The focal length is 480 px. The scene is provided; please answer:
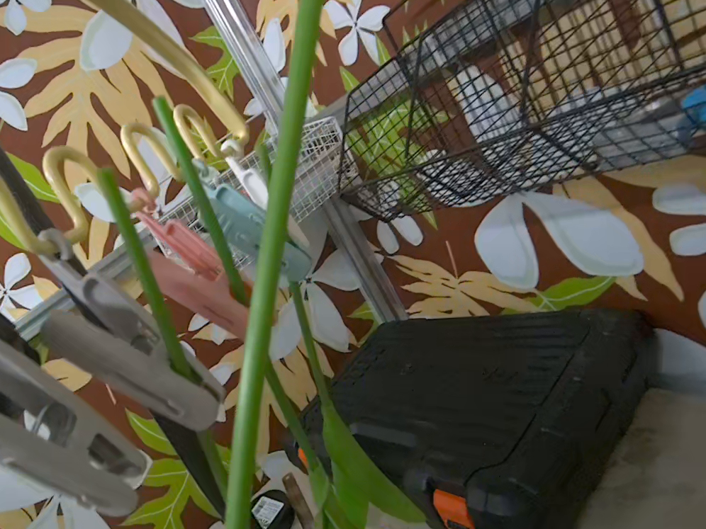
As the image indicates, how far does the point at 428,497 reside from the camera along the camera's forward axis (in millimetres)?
478

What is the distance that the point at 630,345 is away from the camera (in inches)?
21.65

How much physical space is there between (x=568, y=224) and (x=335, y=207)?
36.3 cm

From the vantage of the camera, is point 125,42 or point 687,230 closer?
point 687,230

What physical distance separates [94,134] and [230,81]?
232 mm

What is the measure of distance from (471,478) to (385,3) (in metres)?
0.467

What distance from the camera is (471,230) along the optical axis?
69.2cm

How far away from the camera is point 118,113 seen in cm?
66.2

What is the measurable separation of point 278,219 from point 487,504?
411 mm

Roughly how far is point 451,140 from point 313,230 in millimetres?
301

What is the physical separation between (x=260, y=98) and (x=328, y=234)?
0.786 feet

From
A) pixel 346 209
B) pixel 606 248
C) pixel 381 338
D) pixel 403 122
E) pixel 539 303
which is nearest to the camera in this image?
pixel 606 248

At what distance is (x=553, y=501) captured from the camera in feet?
1.431

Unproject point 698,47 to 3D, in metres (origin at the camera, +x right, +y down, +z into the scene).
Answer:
(0.233, -0.140, 0.433)

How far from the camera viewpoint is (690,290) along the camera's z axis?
0.542 meters

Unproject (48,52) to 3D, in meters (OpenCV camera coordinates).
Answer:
(-0.421, -0.278, 0.611)

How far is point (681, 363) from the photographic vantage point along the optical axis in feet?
1.927

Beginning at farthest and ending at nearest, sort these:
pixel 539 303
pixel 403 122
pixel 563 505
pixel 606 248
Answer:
pixel 539 303 > pixel 403 122 > pixel 606 248 > pixel 563 505

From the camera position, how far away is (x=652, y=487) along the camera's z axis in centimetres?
47.5

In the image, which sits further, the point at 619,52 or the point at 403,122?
the point at 403,122

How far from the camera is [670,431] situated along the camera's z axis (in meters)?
0.519

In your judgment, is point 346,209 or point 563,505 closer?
point 563,505

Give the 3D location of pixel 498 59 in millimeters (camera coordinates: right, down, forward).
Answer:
(125, -176, 520)
